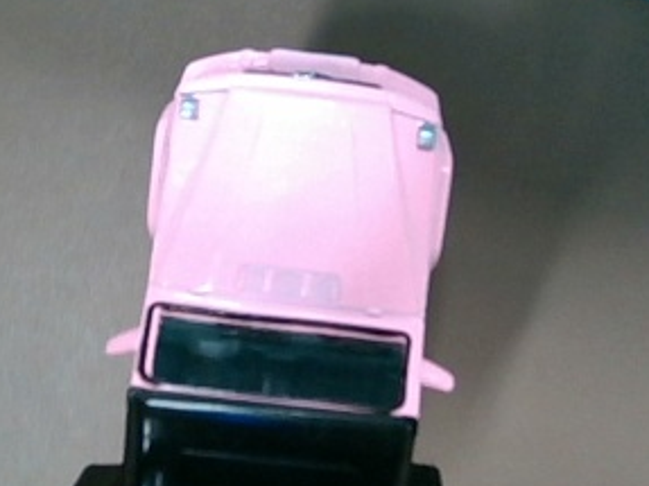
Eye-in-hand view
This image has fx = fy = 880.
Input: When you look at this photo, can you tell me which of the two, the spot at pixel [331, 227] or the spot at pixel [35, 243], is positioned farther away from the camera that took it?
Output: spot at pixel [35, 243]
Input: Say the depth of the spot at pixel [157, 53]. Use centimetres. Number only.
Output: 22.3
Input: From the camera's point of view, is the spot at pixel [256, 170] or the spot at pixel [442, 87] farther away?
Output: spot at pixel [442, 87]
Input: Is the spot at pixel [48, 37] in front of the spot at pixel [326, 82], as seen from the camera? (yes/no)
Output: no
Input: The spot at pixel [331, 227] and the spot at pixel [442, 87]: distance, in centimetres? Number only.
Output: 9.9
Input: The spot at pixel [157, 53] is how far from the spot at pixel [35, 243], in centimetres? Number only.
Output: 6.1
